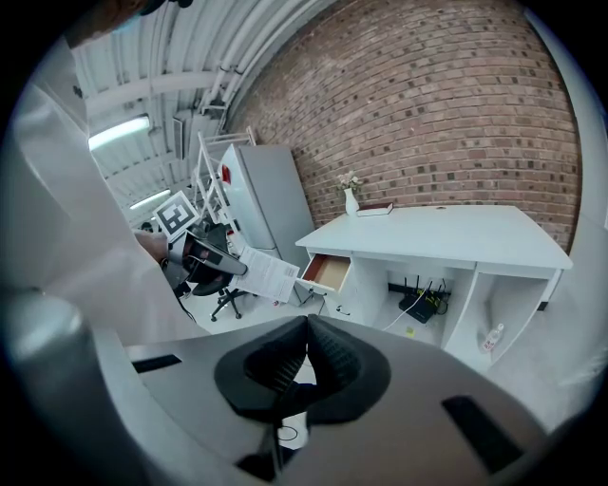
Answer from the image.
Query: In three-dimensional space, how far apart are point (x=268, y=232) and point (x=260, y=217)?
A. 135 mm
B. 30 mm
C. 64 mm
Result: A
Query: How far is point (x=330, y=180) from where the picture was taken?
A. 1235 mm
B. 647 mm
Result: A
Query: In the actual world, point (x=253, y=137) is how far from point (x=330, y=180)?
A. 1767 mm
B. 2549 mm
C. 1225 mm
Result: C
Query: In this image, is point (x=260, y=217) over 550 mm away from the camera?
A. Yes
B. No
Result: A
Query: Find the distance between point (x=244, y=152) and the camera.
A. 1802 mm
B. 993 mm
C. 3271 mm
Result: B
